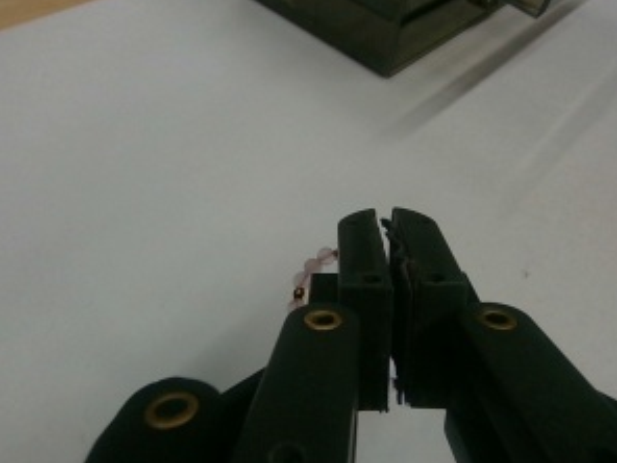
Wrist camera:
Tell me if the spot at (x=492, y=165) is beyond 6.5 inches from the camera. Yep
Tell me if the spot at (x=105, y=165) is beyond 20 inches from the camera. Nope
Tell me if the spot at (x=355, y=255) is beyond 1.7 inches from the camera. Yep
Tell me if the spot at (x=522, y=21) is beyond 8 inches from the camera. Yep
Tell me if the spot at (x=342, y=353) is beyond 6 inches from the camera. Nope
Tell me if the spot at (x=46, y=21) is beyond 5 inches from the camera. Yep
